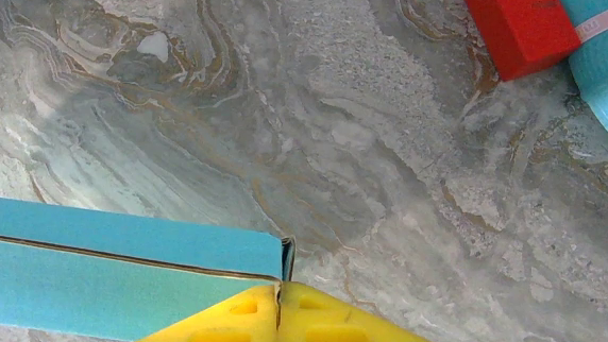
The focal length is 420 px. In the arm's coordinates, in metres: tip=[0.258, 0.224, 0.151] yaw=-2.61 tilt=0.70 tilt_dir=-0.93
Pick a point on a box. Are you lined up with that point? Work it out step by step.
Box: at (34, 266)
Going straight down, the gripper lands at: (301, 278)
Offset right in the picture ≈ -0.054 m
Offset up in the picture ≈ 0.010 m
Picture right, in the arm's axes = (cos(yaw), sin(yaw)) = (cos(-2.61), sin(-2.61)) = (-0.862, -0.507)
Picture up, in the arm's axes = (-sin(yaw), cos(yaw)) = (0.507, -0.862)
Move = offset right · picture right + offset up · picture up = -0.054 · (-0.862, -0.507) + 0.010 · (0.507, -0.862) = (0.052, 0.019) m
New position = tip + move = (0.258, 0.224) + (0.052, 0.019) = (0.310, 0.243) m
Length of the move = √(0.052² + 0.019²) = 0.055 m
Lined up (within 0.02 m)? 0.055 ≥ 0.02, so no
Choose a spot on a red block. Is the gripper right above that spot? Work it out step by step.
Red block: at (525, 28)
Going straight down, the gripper lands at: (301, 278)
Offset right in the picture ≈ 0.122 m
Offset up in the picture ≈ 0.122 m
Picture right, in the arm's axes = (cos(yaw), sin(yaw)) = (cos(-2.61), sin(-2.61)) = (-0.862, -0.507)
Picture up, in the arm's axes = (-sin(yaw), cos(yaw)) = (0.507, -0.862)
Move = offset right · picture right + offset up · picture up = 0.122 · (-0.862, -0.507) + 0.122 · (0.507, -0.862) = (-0.043, -0.167) m
New position = tip + move = (0.258, 0.224) + (-0.043, -0.167) = (0.215, 0.057) m
Length of the move = √((-0.043)² + (-0.167)²) = 0.172 m
Lined up (within 0.02 m)? 0.172 ≥ 0.02, so no
